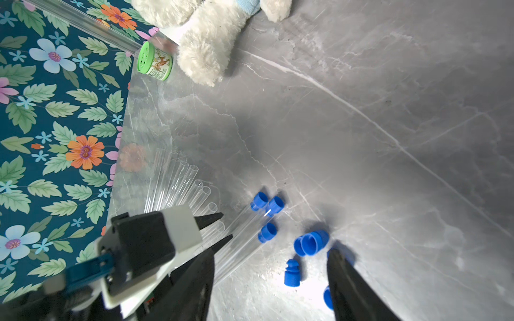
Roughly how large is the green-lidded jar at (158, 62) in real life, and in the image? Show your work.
True size: about 7.7 cm
Edge pixels: (139, 55), (171, 67)
Size in the image = sqrt((171 - 139)^2 + (67 - 55)^2) = 34 px
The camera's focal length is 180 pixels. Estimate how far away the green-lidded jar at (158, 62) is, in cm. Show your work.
Depth = focal length * true size / size in the image = 180 * 7.7 / 34 = 40.8 cm
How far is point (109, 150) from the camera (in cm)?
63.2
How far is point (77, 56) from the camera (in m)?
0.571
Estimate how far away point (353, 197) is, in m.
0.163
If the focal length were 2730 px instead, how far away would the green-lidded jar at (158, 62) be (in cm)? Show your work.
Depth = focal length * true size / size in the image = 2730 * 7.7 / 34 = 618.3 cm
